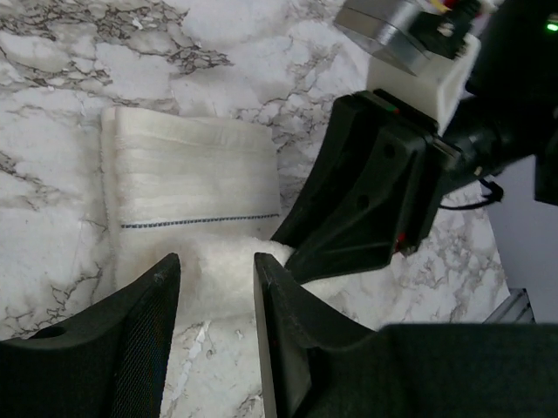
20 centimetres forward along the gripper axis — would that still leave it short of the plain white textured towel at pixel [191, 186]?

Nope

Measure the sideways offset of the plain white textured towel at pixel [191, 186] from the jaws. Reply in plain English.

The left/right gap between the gripper fingers and the plain white textured towel at pixel [191, 186] measures 2.2 centimetres left.

